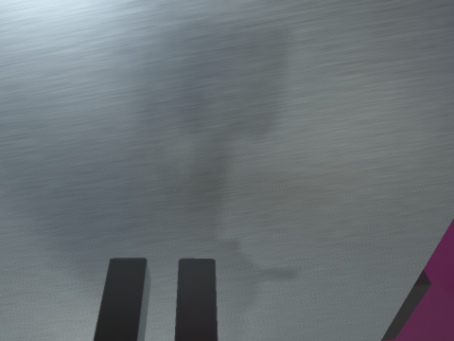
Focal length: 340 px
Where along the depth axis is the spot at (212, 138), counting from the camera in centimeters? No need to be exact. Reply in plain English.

The depth is 14 centimetres.

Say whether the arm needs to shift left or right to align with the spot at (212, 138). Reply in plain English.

My answer: right.

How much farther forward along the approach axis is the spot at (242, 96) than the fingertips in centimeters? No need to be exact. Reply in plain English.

That'd be 5 centimetres.

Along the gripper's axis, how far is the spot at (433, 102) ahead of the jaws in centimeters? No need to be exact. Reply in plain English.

About 5 centimetres along the axis.

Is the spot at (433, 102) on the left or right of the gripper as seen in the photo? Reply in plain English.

Right for the spot at (433, 102).

